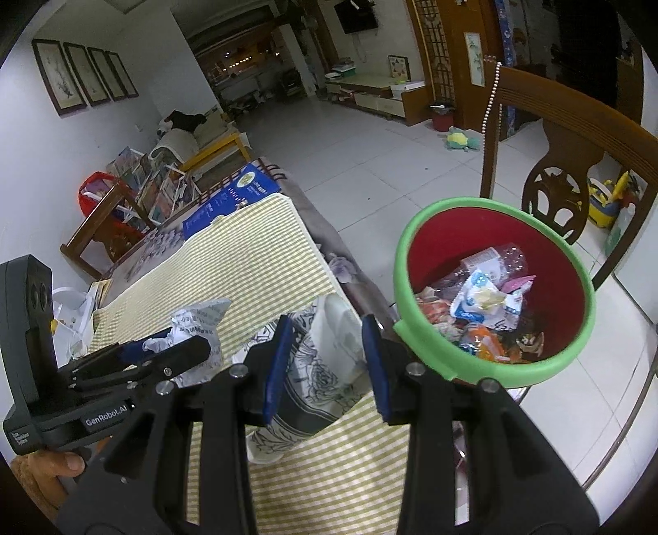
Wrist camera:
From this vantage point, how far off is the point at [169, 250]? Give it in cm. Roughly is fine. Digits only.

57

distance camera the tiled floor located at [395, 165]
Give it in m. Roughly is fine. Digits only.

1.79

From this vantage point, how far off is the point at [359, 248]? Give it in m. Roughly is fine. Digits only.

1.37

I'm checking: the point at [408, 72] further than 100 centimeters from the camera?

Yes

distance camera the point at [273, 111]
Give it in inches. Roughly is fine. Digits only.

163

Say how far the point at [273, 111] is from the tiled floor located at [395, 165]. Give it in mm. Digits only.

3490

